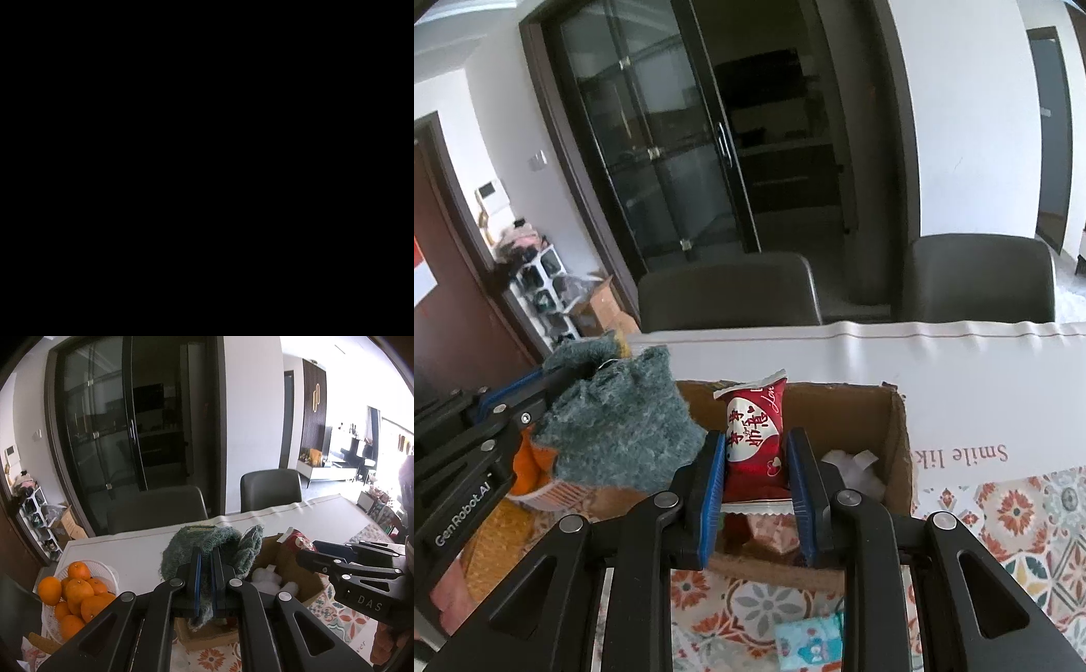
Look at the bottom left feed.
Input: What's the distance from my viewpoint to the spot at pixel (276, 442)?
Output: around 1334 mm
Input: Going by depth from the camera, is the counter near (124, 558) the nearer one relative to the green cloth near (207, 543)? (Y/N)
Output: N
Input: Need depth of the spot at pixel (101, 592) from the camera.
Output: around 280 mm
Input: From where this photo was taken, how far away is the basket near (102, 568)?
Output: around 325 mm
